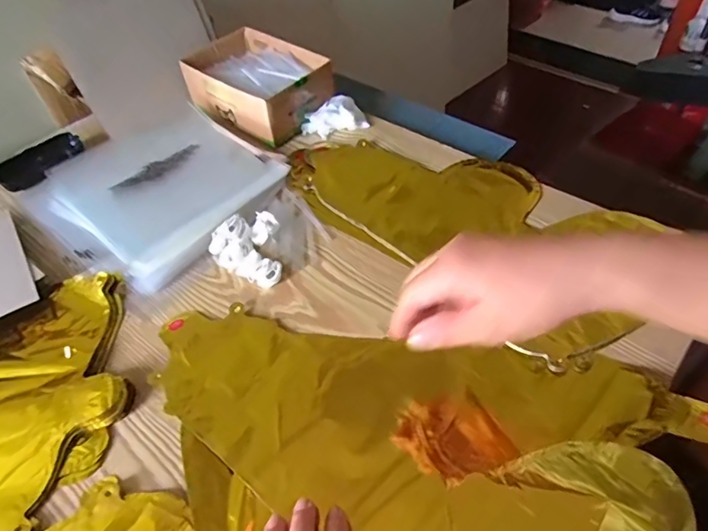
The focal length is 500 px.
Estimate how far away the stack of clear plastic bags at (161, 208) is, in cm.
60.0
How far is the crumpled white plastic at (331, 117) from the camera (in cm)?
67.2
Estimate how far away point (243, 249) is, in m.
0.51
